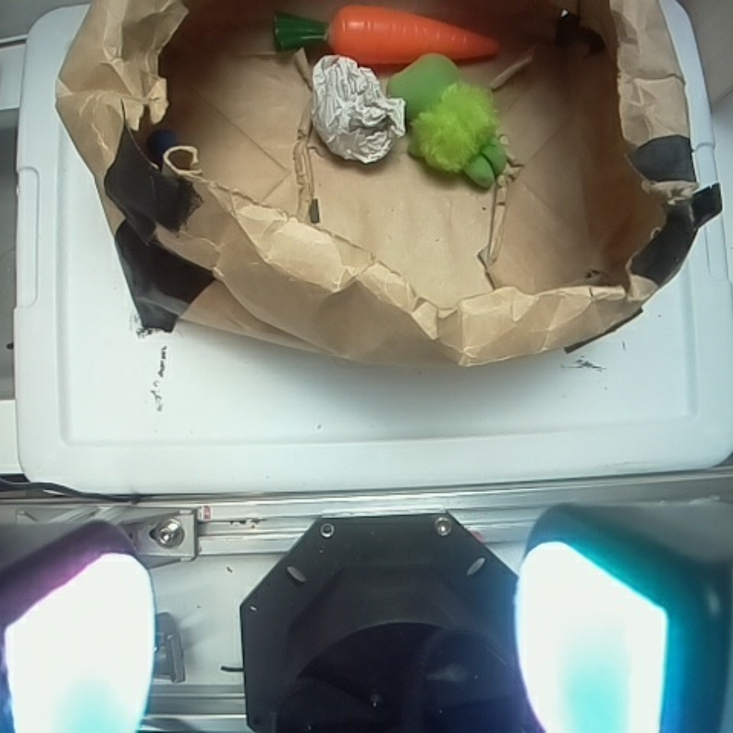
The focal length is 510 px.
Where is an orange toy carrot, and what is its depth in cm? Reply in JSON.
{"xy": [410, 32], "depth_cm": 26.5}
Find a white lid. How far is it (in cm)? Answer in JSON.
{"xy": [361, 420], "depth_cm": 27.4}
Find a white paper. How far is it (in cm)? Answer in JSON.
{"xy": [355, 106], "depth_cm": 25.1}
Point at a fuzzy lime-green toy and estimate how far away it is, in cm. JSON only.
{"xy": [455, 121], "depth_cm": 25.4}
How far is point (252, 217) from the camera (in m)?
0.17
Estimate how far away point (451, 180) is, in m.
0.28
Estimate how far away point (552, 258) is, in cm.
27.3
